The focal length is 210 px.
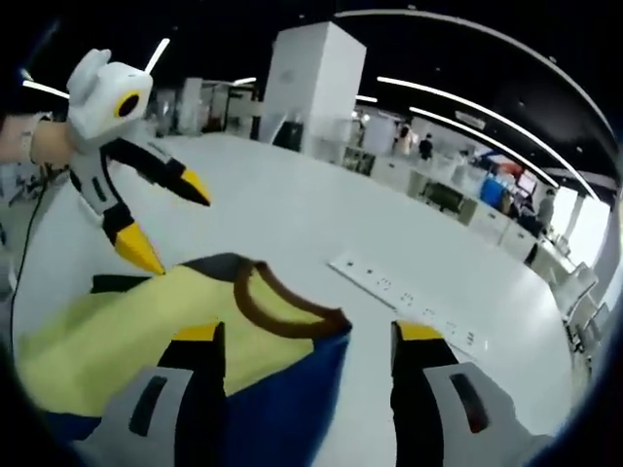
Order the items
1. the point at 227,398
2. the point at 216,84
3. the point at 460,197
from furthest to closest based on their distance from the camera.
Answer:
the point at 216,84 → the point at 460,197 → the point at 227,398

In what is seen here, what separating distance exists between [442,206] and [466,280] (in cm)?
267.1

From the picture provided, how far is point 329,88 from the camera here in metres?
2.332

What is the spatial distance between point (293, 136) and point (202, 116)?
575.9cm

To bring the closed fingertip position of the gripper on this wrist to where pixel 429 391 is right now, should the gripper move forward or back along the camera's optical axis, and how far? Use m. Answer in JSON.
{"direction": "back", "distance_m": 0.080}

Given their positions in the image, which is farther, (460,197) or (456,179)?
(460,197)

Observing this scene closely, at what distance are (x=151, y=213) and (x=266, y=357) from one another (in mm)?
367

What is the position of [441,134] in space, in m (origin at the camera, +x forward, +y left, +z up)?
(6.172, -5.225, 3.906)

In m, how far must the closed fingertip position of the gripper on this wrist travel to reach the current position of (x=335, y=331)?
0.090

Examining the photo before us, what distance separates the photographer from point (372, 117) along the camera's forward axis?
197.4 cm

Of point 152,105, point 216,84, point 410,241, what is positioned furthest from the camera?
point 216,84

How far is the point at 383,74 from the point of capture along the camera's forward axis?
11.970 feet

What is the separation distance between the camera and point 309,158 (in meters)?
0.998

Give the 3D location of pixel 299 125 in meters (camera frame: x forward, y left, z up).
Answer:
(2.459, 0.115, 1.443)

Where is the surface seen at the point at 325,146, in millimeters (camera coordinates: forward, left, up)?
(2879, -261, 1309)

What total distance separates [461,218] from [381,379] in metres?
2.604

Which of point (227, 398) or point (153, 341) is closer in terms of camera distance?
point (227, 398)

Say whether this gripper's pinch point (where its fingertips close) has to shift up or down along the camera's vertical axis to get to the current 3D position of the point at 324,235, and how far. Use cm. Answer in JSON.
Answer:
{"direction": "up", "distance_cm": 5.2}

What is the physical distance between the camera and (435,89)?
3.162m

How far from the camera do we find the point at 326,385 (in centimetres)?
14.7

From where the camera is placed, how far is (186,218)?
1.141 feet

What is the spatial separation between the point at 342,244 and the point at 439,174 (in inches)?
75.84

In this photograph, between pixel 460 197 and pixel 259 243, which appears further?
pixel 460 197

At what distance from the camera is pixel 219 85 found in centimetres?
556.5

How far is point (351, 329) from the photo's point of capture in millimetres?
203

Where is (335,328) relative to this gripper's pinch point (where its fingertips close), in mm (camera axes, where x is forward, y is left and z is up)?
(78, -18, -46)

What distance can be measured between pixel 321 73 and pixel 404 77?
282.5 cm
